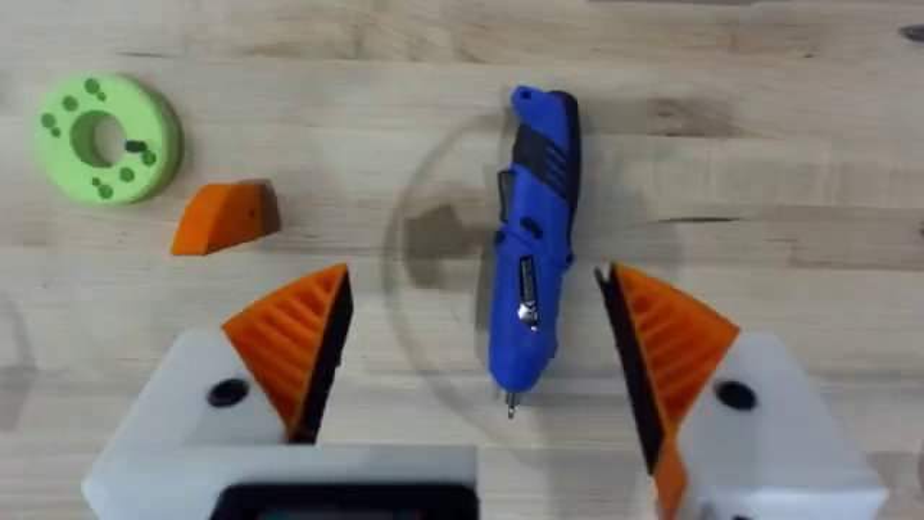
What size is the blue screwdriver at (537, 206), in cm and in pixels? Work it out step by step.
Physical size ≈ 19.8 cm
Endpoints: (525, 391), (545, 91)
Size in the image = √((545 - 525)² + (391 - 91)²) = 301 px
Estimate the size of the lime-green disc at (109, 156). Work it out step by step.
Physical size ≈ 8.4 cm
Endpoints: (109, 75), (109, 202)
Size in the image = 202 - 75 = 127 px
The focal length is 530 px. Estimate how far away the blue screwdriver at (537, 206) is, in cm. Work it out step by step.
Distance = focal length · physical size / size in the image = 530 · 19.8 / 301 = 34.9 cm
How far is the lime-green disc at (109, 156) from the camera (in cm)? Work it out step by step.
Distance = focal length · physical size / size in the image = 530 · 8.4 / 127 = 35.1 cm
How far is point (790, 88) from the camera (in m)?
0.367
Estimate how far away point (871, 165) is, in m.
0.375
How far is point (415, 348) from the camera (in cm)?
39.4
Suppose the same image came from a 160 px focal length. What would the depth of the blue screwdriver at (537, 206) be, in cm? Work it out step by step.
Distance = focal length · physical size / size in the image = 160 · 19.8 / 301 = 10.5 cm
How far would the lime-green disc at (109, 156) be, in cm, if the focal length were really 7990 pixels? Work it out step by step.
Distance = focal length · physical size / size in the image = 7990 · 8.4 / 127 = 528.5 cm
